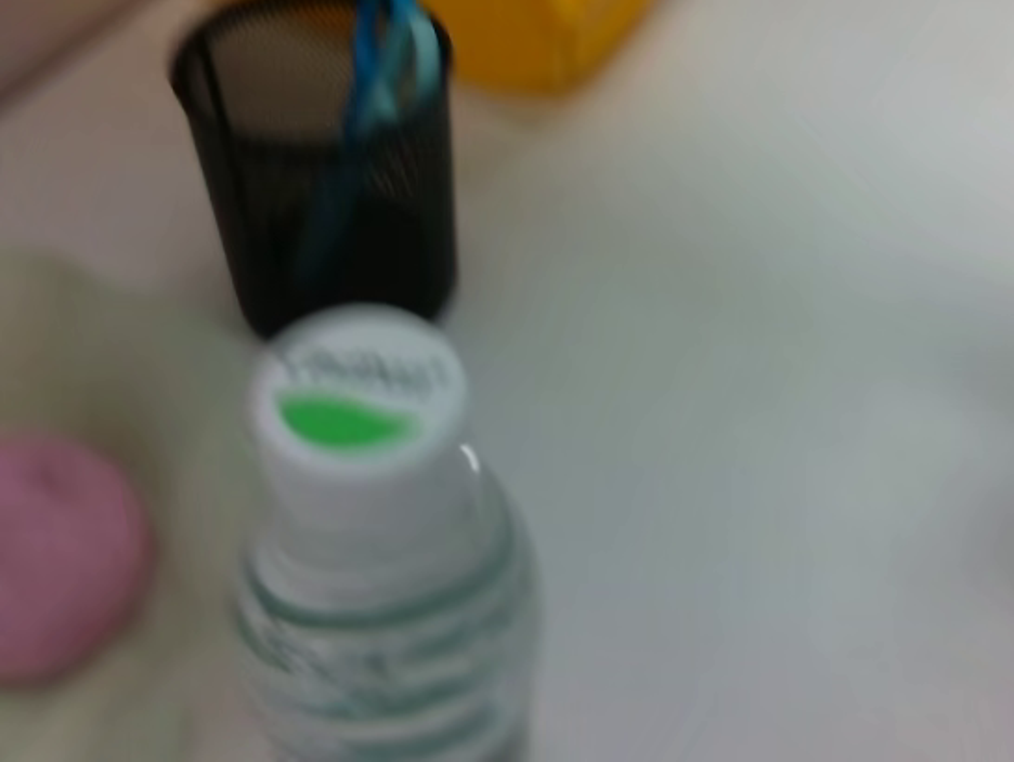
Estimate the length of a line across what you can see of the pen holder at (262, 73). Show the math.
Physical span ≈ 7.5 cm
Edge pixels: (203, 170), (451, 142)
Apparent span = √((451 − 203)² + (170 − 142)²) = 250 px
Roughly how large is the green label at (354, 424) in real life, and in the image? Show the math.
Physical span ≈ 2.0 cm
Edge pixels: (283, 415), (417, 432)
Apparent span = √((417 − 283)² + (432 − 415)²) = 135 px
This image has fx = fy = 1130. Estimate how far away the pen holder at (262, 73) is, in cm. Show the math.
Distance from the camera = focal length × physical span / apparent span = 1130 × 7.5 / 250 = 33.9 cm
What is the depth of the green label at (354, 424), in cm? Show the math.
Distance from the camera = focal length × physical span / apparent span = 1130 × 2.0 / 135 = 16.7 cm
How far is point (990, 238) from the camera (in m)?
0.451
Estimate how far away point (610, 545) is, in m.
0.351
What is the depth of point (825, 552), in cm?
35.3
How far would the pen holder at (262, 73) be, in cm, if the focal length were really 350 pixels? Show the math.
Distance from the camera = focal length × physical span / apparent span = 350 × 7.5 / 250 = 10.5 cm
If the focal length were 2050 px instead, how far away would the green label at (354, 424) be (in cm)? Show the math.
Distance from the camera = focal length × physical span / apparent span = 2050 × 2.0 / 135 = 30.4 cm
